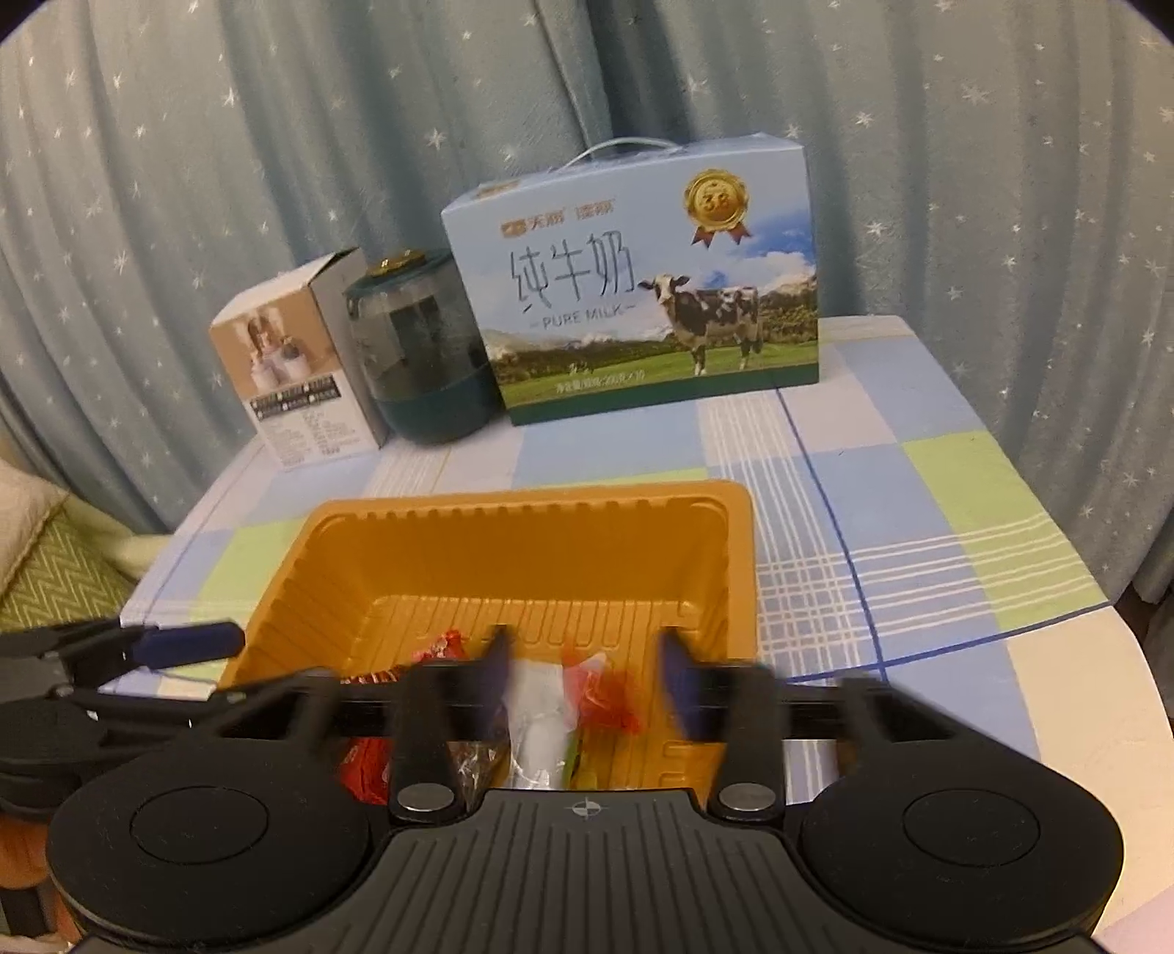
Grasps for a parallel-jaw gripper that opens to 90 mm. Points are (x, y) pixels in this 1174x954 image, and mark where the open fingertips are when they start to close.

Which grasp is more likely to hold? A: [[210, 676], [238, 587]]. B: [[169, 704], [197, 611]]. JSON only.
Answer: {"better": "B", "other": "slips"}

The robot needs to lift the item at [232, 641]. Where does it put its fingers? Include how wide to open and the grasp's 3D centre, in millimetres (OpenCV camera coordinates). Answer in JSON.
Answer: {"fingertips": [[188, 622], [207, 671]], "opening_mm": 45, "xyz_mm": [-181, 63, 201]}

